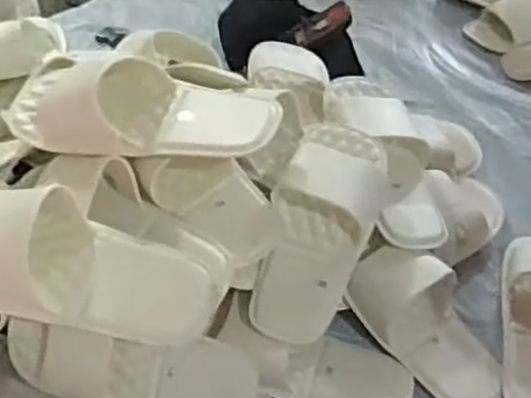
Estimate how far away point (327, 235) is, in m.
0.69
